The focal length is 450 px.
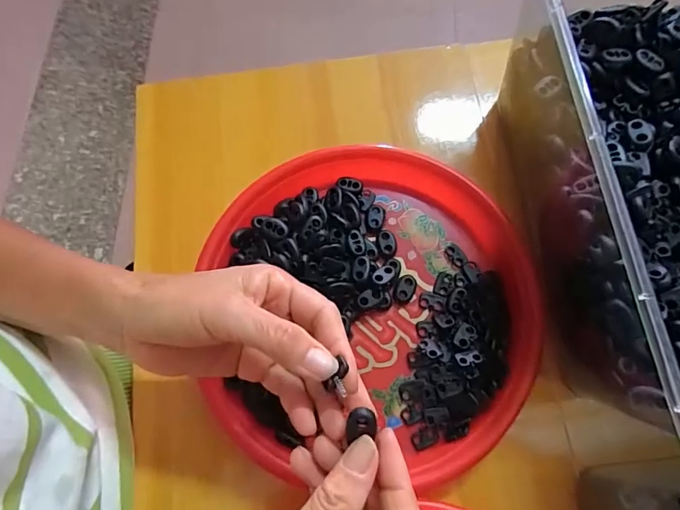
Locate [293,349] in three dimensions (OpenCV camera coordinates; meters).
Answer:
(-0.022, 0.046, 0.220)

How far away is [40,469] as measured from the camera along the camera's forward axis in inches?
9.56

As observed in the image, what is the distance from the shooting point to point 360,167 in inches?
14.03

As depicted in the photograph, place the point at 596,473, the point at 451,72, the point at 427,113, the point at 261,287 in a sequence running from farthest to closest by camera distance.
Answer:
the point at 427,113 → the point at 451,72 → the point at 596,473 → the point at 261,287

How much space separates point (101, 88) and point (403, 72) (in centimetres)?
86.7

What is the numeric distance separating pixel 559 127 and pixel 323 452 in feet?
0.813

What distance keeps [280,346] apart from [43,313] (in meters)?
0.157

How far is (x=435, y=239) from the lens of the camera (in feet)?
1.144

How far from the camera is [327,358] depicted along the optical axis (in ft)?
0.736

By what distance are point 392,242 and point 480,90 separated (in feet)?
0.701

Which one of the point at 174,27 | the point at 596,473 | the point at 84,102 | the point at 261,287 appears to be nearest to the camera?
the point at 261,287

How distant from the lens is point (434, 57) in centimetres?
41.1

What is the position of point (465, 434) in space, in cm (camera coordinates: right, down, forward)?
(8.3, 11.8, 29.7)

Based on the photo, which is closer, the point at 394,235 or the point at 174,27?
the point at 394,235

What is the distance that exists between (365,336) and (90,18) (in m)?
1.174

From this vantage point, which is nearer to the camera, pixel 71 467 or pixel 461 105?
pixel 71 467

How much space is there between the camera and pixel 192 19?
4.919 ft

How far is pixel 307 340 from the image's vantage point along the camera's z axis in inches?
8.82

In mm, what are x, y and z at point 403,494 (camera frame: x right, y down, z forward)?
(29, 108, 205)

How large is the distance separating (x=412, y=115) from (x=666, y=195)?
10.25 inches

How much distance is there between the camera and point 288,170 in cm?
34.4

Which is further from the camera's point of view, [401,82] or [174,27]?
[174,27]

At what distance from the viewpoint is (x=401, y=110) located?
18.34 inches
